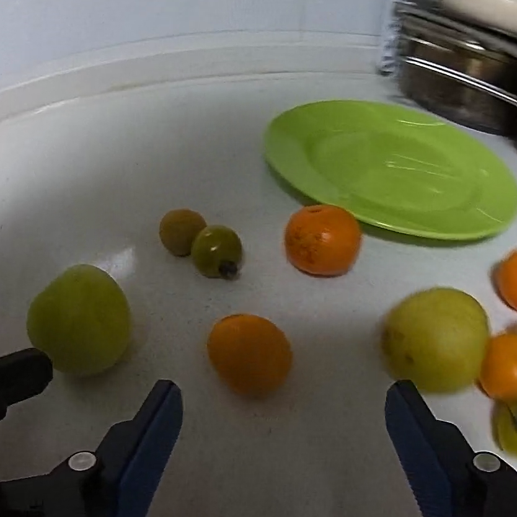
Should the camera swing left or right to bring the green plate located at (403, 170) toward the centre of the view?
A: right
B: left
A
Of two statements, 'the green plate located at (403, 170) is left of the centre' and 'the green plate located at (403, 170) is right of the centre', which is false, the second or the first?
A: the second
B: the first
B
